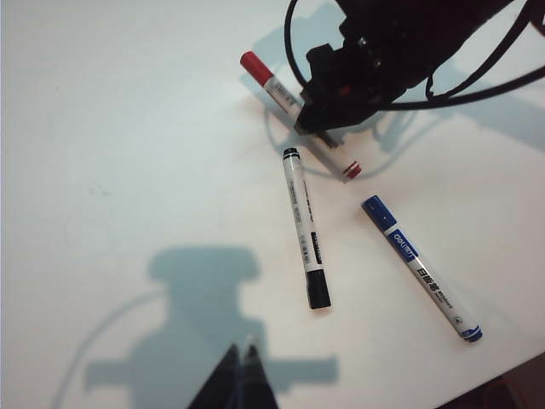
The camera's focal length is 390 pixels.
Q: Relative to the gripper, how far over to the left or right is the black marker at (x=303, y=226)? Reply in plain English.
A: Should be 28 mm right.
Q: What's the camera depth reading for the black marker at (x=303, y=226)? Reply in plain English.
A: Its depth is about 343 mm.
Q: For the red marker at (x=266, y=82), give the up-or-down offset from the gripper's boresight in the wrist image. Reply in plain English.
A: Should be 9 mm up.
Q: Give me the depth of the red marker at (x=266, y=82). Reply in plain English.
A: It's roughly 341 mm from the lens.
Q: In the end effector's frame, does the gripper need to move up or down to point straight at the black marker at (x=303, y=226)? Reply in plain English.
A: Shift down.
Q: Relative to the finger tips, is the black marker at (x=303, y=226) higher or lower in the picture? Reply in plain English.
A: In the picture, the black marker at (x=303, y=226) appears higher than the finger tips.
